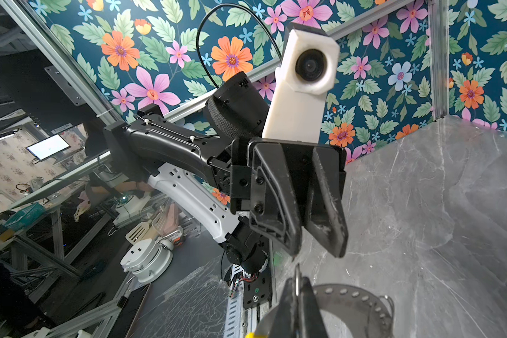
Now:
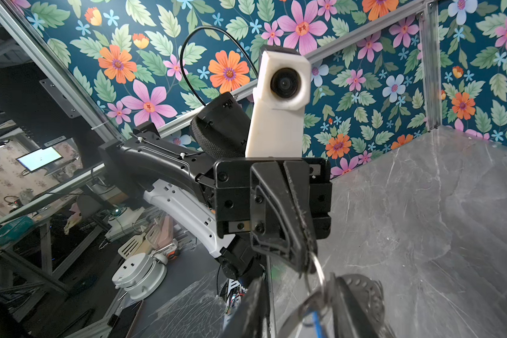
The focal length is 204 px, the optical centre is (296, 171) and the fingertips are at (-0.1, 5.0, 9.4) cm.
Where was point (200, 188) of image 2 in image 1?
[212, 171]
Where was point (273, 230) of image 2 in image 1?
[271, 212]
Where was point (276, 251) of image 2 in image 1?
[273, 232]
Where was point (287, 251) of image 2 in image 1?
[283, 234]
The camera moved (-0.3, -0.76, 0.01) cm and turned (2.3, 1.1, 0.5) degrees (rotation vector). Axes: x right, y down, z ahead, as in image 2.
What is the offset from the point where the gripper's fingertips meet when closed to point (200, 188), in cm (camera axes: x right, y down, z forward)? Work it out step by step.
Match in image 1: (212, 171)
Lens distortion: small
With the camera's turn undone = (212, 171) rotated by (-2.3, -1.1, -0.5) degrees = (207, 180)
Disparity in y = 180 - 188 = -8 px, too small to triangulate
Depth by eye: about 28.8 cm
Right of the camera = (x - centre x) * depth / focal length = (200 - 296) * 28.8 / 204 = -13.6 cm
Down from the camera = (y - centre y) * depth / focal length = (188 - 171) * 28.8 / 204 = 2.4 cm
Offset = (right, down, depth) - fingertips = (-13.6, 2.4, 28.8) - (-0.1, 5.0, 9.4) = (-13.5, -2.6, 19.4) cm
If I closed now, would that point be between the fingertips? no
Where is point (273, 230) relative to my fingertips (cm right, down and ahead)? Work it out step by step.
Match in image 1: (271, 212)
Lens distortion: small
With the camera's turn undone = (271, 212) rotated by (-2.3, -1.1, -0.5) degrees = (267, 221)
Disparity in y = 221 - 230 = -9 px, too small to triangulate
Depth by eye: about 15.2 cm
Right of the camera: about -1.8 cm
Down from the camera: about 4.2 cm
Offset = (right, down, depth) - fingertips = (-1.8, 4.2, 15.2) - (-0.1, 5.0, 9.4) = (-1.7, -0.8, 5.8) cm
If I closed now, would that point be between the fingertips? no
